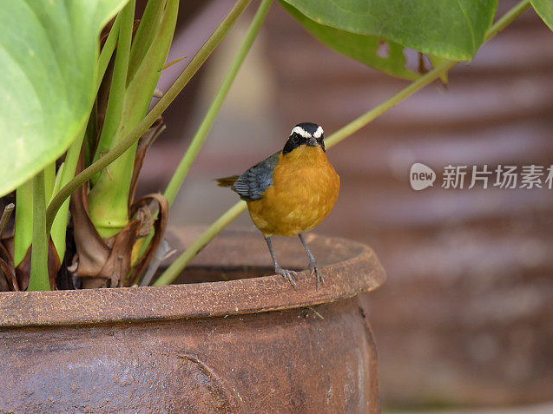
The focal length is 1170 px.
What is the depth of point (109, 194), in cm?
70.4
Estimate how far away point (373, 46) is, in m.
0.831
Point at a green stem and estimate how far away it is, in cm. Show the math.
Pixel: (328, 144)
Edge pixels: (156, 279), (526, 1)
Apparent size = √((526 - 156)² + (279 - 1)²) = 463 px
Physical size ≈ 29.0 cm
Depth = focal length × physical size / apparent size = 1170 × 29.0 / 463 = 73.3 cm
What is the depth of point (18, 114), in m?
0.521
